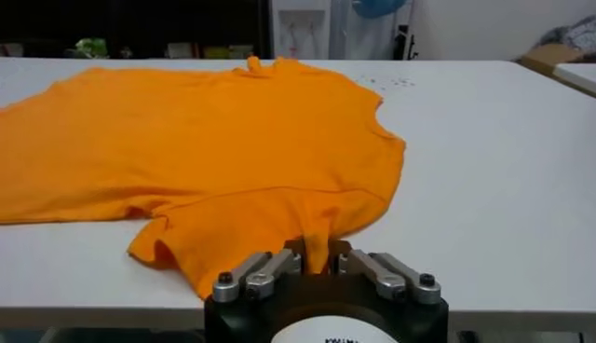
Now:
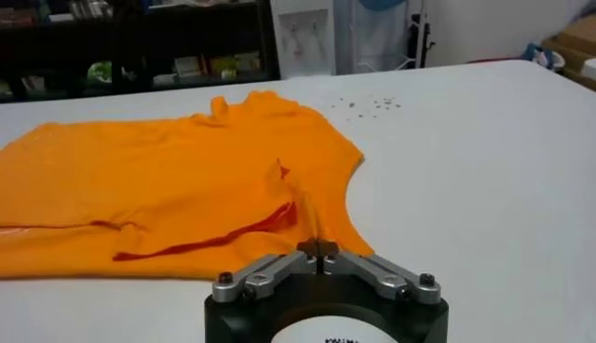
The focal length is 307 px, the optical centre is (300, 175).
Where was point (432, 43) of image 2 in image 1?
[415, 53]
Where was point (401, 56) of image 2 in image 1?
hidden
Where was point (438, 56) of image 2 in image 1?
hidden
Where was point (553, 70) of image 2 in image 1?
hidden
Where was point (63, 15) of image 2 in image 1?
out of view
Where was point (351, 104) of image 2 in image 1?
[373, 81]
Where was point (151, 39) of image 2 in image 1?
[145, 21]
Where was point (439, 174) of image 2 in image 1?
[458, 129]
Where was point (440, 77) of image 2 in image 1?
[443, 68]
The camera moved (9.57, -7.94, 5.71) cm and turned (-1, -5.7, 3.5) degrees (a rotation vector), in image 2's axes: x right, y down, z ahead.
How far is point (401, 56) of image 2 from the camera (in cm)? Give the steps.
Match in image 1: hidden, so can't triangulate
Depth by eye ~ 189.3 cm
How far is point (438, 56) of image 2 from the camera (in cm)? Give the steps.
Match in image 1: hidden, so can't triangulate
Depth by eye ~ 191.3 cm
